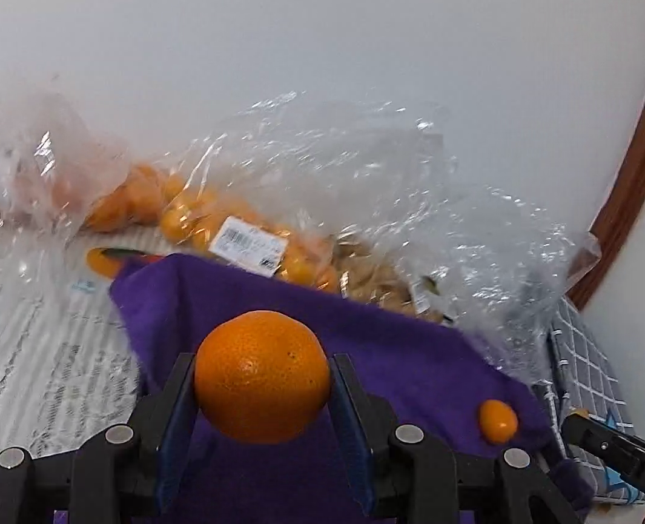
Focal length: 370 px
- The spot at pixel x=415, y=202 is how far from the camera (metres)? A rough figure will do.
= 0.38
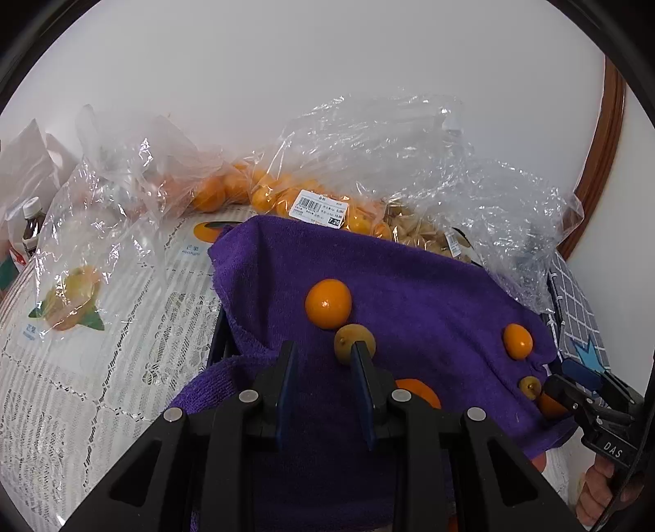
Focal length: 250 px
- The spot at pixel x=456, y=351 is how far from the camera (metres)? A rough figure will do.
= 0.19
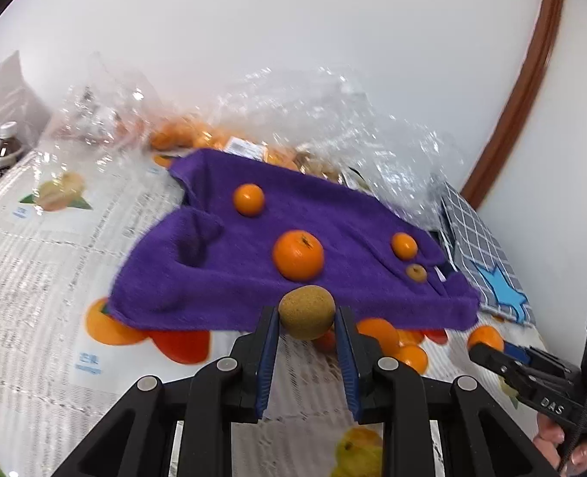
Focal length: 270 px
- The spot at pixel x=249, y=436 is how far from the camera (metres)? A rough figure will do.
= 0.11
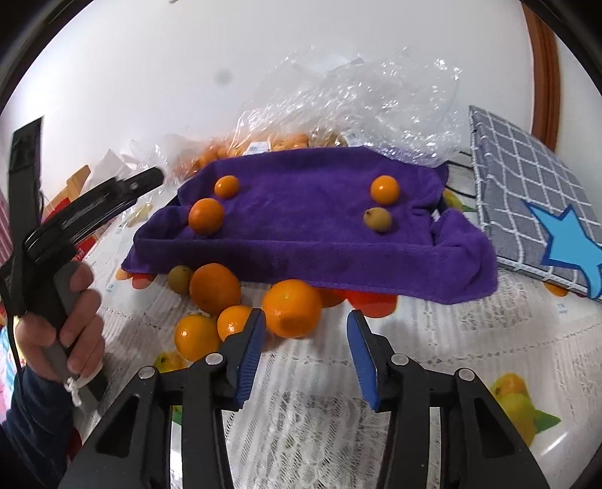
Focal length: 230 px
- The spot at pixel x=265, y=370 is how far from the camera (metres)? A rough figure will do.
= 0.14
